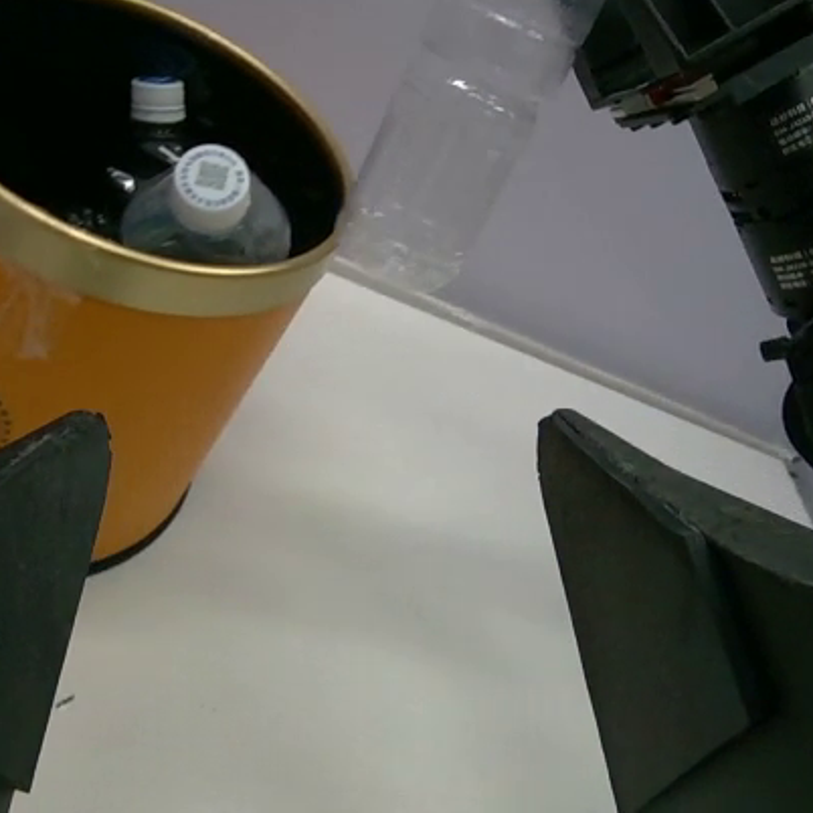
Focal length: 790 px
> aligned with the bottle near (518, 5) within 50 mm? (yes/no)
No
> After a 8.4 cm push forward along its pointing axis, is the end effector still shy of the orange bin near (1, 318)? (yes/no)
Yes
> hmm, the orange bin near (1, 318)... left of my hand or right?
Left, that's it.
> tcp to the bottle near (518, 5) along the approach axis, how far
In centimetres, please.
I'd say 20.1 cm.
